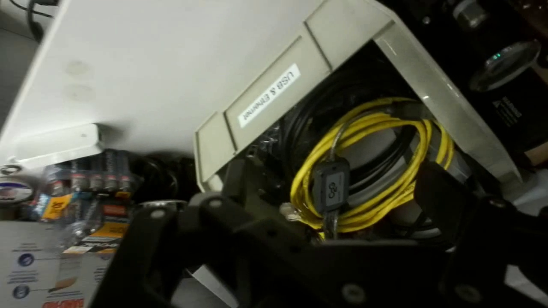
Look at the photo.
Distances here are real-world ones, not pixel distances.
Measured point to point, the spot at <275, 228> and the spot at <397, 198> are 0.254 m apart.
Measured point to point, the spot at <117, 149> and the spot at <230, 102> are 0.164 m apart.
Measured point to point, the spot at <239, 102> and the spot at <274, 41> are 0.075 m apart.
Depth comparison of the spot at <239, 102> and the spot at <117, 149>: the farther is the spot at <117, 149>.
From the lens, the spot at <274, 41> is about 0.298 m away.
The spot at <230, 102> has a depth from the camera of 0.275 m.
